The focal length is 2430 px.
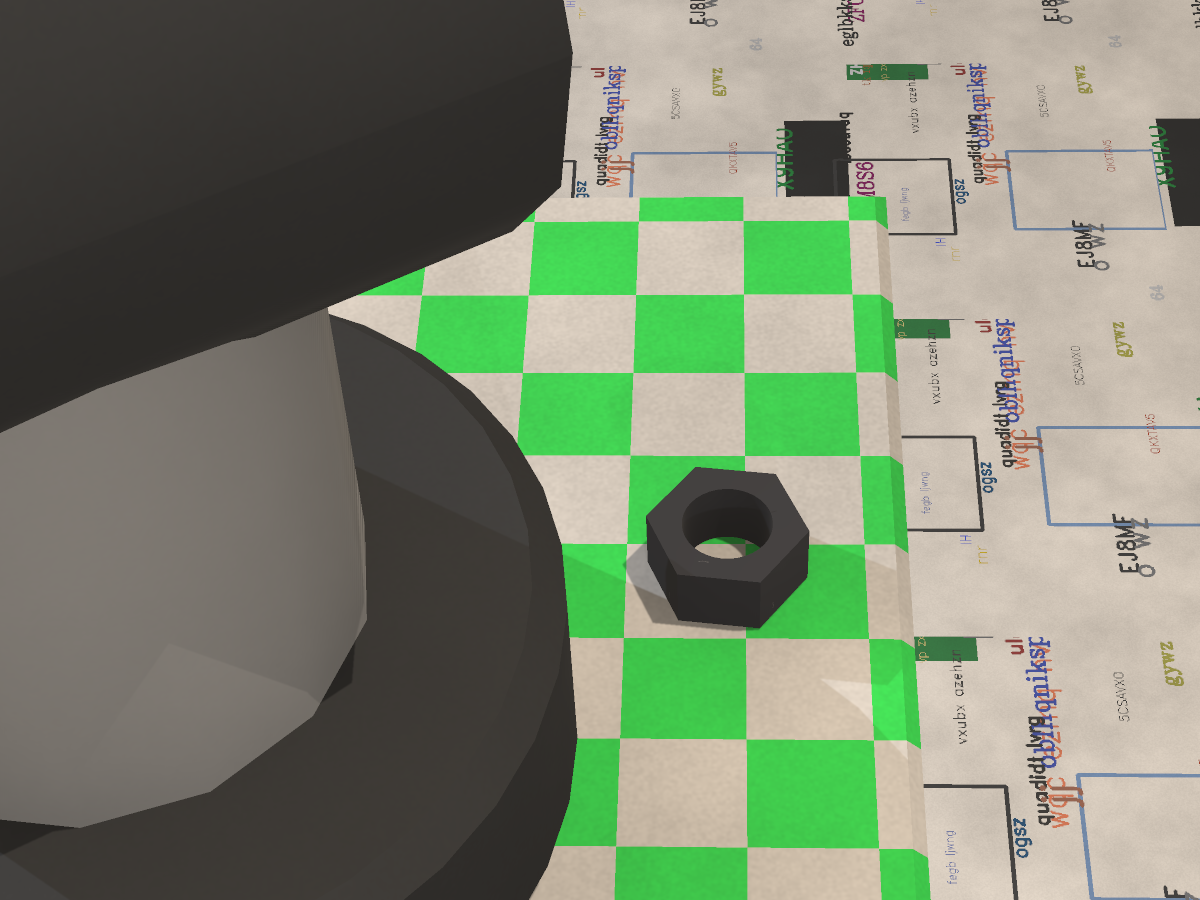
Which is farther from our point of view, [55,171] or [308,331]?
[308,331]

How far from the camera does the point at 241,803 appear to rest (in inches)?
10.70

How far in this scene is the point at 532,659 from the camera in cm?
28.5

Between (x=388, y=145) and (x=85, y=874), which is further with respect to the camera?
(x=85, y=874)

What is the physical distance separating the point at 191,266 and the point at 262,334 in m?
0.031

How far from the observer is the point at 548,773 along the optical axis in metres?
0.292

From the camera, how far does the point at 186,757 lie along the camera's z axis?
10.52 inches

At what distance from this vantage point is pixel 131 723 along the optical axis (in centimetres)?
26.0

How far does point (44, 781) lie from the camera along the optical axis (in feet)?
0.867

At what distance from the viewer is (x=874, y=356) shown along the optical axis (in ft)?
1.189

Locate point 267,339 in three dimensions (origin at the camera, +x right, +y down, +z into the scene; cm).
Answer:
(-3.3, -1.1, 24.1)

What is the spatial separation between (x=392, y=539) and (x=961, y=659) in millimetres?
846

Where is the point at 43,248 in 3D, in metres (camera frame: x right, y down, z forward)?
(-0.045, -0.016, 0.197)

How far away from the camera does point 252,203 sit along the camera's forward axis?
0.206 metres

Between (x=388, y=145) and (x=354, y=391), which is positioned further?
(x=354, y=391)

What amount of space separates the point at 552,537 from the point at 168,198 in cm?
10.8

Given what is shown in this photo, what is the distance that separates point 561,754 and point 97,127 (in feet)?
0.412
